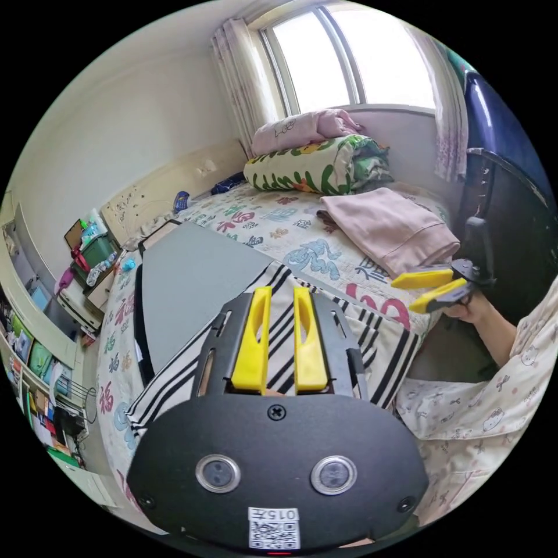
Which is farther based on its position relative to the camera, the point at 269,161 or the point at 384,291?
the point at 269,161

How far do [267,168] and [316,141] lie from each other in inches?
22.13

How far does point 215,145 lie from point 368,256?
11.052ft

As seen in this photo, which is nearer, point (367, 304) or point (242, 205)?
point (367, 304)

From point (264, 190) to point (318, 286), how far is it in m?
1.627

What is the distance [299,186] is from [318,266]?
1026 mm

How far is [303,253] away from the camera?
27.86 inches

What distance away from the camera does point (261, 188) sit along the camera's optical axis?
5.449 ft

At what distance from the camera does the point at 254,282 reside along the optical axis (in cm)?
60.0

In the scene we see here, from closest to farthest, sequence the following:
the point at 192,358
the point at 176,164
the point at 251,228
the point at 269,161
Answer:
the point at 192,358 < the point at 251,228 < the point at 269,161 < the point at 176,164

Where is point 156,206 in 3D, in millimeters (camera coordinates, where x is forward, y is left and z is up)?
(2051, 2076, 1298)

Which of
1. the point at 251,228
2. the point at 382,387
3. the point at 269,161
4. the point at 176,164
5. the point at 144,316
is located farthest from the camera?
the point at 176,164

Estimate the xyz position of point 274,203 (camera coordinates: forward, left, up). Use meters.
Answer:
(1.275, 0.055, 0.686)

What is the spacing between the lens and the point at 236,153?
2515 mm

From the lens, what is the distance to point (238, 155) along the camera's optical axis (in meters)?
2.541

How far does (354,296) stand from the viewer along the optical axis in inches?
20.08

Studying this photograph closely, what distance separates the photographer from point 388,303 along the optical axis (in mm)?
461

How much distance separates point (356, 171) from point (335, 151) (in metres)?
0.222

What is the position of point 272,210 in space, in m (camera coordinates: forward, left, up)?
(1.158, 0.067, 0.564)

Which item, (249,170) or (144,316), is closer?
(144,316)

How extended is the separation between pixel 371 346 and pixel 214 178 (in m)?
3.346

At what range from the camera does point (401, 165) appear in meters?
1.117

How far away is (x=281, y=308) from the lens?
50.7 cm
